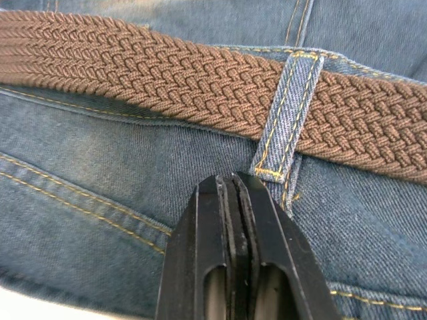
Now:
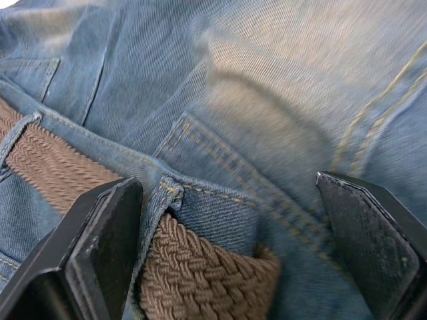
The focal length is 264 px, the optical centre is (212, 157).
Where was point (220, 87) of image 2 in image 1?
out of view
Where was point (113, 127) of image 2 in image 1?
out of view
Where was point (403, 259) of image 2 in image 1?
on the gripper
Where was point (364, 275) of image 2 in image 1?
on the gripper
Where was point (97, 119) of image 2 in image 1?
out of view
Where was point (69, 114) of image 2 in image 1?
out of view
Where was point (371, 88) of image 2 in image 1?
out of view
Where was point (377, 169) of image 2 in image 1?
out of view
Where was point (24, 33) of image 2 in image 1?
out of view
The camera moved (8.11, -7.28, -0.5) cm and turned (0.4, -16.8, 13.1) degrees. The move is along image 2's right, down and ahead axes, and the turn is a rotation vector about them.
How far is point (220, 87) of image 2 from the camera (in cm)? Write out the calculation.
Match in image 1: out of view, so can't triangulate
Estimated depth: about 12.0 cm
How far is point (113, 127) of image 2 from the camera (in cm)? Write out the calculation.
Match in image 1: out of view, so can't triangulate
Estimated depth: about 13.3 cm
